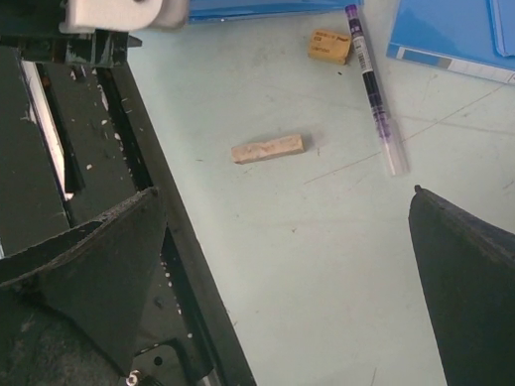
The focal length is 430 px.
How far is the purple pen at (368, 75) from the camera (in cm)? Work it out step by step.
Real size: about 13.9 cm
Opposite edges: (347, 7), (399, 174)
Size in pixels = sqrt((399 - 347)^2 + (174 - 7)^2) = 175 px
Depth = focal length * real size / size in pixels = 430 * 13.9 / 175 = 34.2 cm
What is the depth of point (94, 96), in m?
0.361
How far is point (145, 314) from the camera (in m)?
0.323
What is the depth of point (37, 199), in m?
0.345
